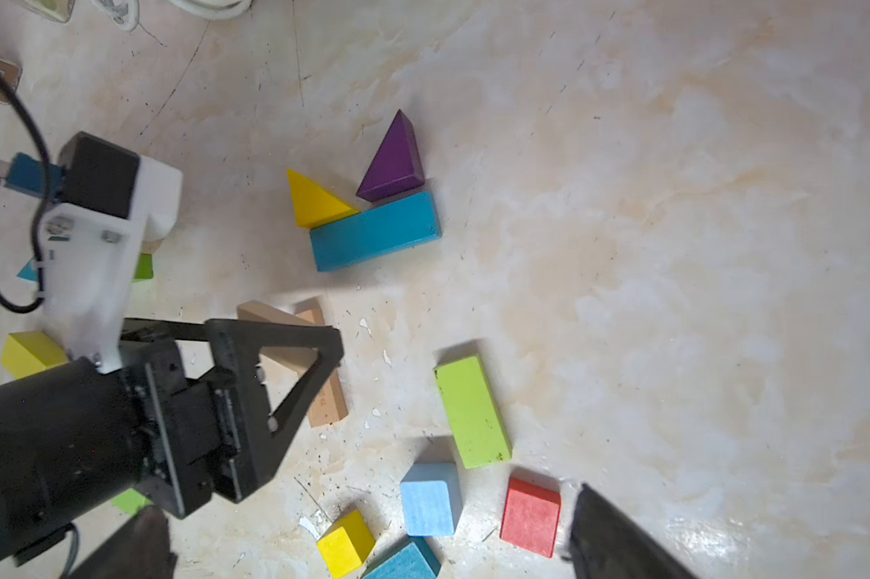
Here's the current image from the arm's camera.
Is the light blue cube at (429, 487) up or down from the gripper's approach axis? down
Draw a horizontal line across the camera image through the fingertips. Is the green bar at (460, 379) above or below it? Above
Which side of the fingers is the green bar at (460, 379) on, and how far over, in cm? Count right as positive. 5
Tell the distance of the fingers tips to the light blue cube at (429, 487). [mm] 192
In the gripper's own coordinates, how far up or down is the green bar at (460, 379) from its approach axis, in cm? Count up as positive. -9
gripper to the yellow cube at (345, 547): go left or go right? left
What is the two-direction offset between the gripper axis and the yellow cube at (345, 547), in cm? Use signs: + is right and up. -2, -19
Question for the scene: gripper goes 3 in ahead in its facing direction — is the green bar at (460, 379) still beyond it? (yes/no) Yes
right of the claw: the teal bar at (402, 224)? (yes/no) Yes
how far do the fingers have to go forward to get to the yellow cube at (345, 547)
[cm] 13
